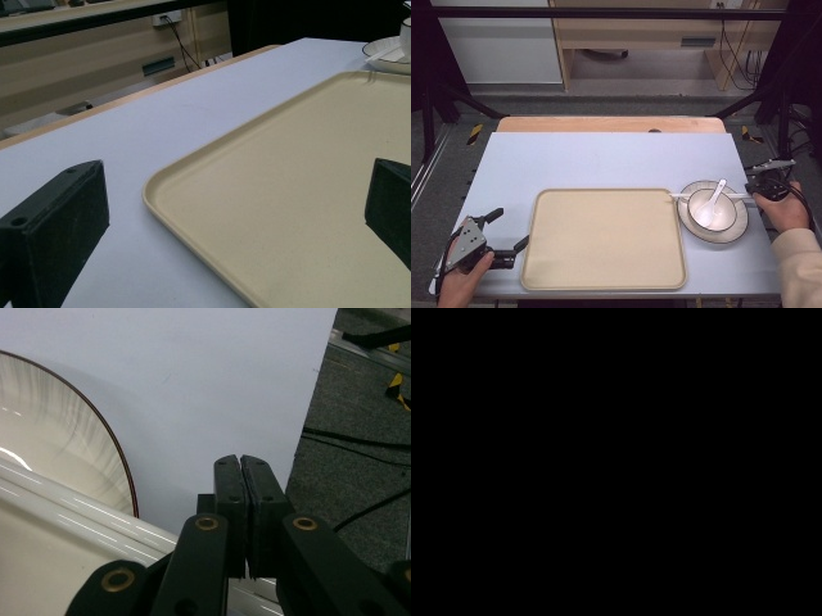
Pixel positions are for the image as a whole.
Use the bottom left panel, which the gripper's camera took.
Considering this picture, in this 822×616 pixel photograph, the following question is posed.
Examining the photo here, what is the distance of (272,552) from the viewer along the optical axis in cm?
7.7

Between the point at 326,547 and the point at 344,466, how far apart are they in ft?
3.08

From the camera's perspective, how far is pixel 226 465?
0.10 metres

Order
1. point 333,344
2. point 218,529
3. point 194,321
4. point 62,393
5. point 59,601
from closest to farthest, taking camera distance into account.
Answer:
point 218,529, point 59,601, point 62,393, point 194,321, point 333,344

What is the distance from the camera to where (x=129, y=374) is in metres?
0.16

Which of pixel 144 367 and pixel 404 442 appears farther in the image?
pixel 404 442

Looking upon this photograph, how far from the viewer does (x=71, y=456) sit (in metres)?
0.14

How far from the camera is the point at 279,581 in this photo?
76mm

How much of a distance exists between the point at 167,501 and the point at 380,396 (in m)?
1.13

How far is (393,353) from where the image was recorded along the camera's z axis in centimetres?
109.7

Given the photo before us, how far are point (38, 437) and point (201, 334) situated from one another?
0.11 metres

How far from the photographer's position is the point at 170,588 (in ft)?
0.17

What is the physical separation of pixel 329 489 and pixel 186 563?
0.90 m

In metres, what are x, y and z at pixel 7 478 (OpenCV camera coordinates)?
(-0.086, 0.007, 0.123)

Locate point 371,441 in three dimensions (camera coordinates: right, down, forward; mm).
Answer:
(574, -73, 939)

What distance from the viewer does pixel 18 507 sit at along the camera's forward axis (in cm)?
12.3

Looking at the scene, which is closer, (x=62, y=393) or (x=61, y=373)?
(x=62, y=393)

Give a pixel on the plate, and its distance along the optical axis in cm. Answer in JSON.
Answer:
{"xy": [40, 437], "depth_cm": 13.8}
